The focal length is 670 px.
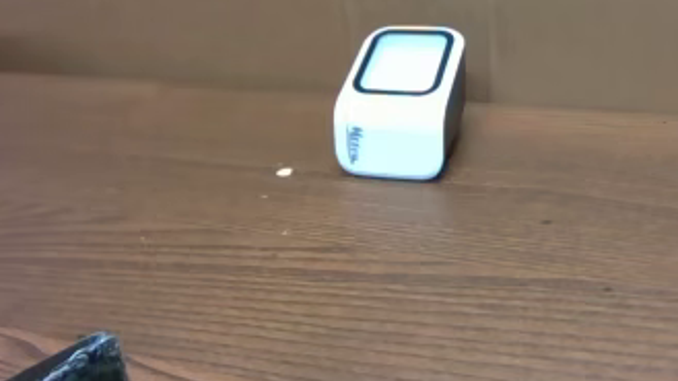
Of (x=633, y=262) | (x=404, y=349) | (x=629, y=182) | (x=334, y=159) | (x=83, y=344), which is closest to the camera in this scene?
(x=83, y=344)

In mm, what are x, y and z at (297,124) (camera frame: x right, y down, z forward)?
(-37, -64, 651)

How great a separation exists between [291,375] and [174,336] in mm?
81

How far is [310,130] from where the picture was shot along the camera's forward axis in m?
0.64

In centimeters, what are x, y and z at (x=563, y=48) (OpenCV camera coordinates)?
(20.8, -13.1, 58.9)

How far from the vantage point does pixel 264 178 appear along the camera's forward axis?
565mm

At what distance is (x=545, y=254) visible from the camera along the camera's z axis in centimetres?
42.1

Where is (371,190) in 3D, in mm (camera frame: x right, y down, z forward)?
(27, 0, 524)

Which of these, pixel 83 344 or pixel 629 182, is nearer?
pixel 83 344

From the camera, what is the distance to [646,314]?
36.0 centimetres

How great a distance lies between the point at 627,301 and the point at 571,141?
21.4 centimetres

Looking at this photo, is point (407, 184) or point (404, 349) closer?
point (404, 349)

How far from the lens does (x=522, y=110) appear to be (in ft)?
2.02

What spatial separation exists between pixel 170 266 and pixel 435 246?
0.580 ft

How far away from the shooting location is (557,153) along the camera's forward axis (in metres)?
0.53

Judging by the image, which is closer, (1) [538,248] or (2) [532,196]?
(1) [538,248]

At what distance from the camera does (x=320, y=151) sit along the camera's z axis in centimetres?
59.5

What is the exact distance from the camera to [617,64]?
57.4 centimetres

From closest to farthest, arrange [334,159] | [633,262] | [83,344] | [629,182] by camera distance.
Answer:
1. [83,344]
2. [633,262]
3. [629,182]
4. [334,159]

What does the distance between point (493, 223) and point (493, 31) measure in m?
0.23

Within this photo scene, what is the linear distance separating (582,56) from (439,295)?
1.004 feet

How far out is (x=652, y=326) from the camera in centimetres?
35.2

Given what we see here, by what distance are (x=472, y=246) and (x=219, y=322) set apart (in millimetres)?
164
